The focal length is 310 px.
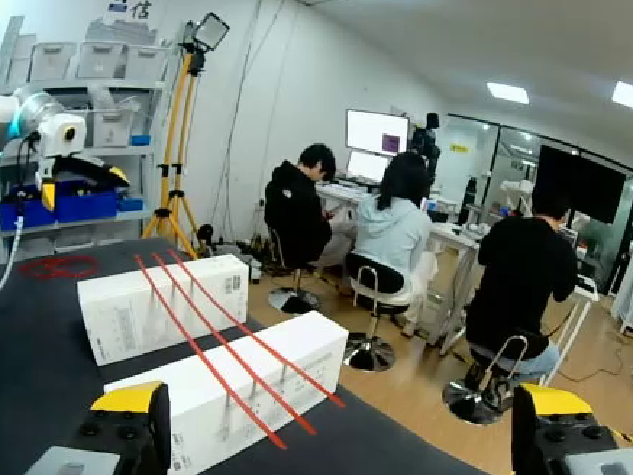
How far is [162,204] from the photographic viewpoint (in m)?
1.86

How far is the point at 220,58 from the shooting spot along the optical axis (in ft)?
7.42

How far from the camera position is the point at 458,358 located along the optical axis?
1.75 meters

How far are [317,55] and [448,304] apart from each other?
2.85m

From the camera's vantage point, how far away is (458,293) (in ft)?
5.87

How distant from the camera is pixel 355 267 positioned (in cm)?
143.4

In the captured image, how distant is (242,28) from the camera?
2.27 meters

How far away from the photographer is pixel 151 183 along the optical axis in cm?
206.2

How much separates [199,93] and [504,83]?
3915mm

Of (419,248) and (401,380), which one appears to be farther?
(401,380)

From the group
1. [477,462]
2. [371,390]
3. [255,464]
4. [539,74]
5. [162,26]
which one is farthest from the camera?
[539,74]

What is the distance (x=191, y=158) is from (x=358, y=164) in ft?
4.82

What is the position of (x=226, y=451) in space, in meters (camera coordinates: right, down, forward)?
(-0.101, 0.223, 0.257)

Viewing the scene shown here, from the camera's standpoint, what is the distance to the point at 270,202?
1811mm

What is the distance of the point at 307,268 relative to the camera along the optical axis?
2.02 meters

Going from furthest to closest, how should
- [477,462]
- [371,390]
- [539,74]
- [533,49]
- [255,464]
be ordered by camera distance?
[539,74], [533,49], [371,390], [477,462], [255,464]

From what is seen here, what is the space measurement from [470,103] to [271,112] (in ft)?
13.86

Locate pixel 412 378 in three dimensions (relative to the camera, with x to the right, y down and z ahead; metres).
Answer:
(0.530, 0.794, 1.529)

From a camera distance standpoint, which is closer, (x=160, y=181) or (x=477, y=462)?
(x=477, y=462)

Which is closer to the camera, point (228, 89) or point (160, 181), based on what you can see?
point (160, 181)

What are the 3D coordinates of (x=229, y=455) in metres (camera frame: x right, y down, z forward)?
(-0.101, 0.234, 0.262)

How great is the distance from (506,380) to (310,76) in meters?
3.25

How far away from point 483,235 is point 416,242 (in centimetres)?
57.4
